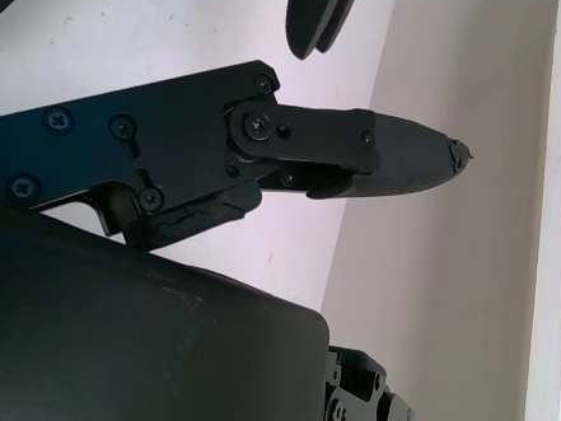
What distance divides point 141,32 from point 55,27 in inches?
2.47

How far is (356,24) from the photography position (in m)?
0.73

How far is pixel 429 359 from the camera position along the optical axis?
2.274 feet

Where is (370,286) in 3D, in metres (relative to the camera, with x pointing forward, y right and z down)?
(0.746, 0.135, 0.113)

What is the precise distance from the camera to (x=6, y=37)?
222 mm

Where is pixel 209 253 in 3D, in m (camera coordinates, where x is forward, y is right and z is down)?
(0.423, -0.059, 0.036)

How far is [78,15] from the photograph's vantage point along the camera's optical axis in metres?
0.25

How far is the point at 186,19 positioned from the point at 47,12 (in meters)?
0.11

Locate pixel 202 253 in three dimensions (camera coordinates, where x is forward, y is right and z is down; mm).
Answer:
(413, -63, 35)

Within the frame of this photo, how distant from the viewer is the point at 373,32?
0.82 m

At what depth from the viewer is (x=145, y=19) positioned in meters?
0.30

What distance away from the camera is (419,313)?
719 mm

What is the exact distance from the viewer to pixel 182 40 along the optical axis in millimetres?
333

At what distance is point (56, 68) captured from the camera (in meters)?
0.25

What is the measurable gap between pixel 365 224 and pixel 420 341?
0.620 ft
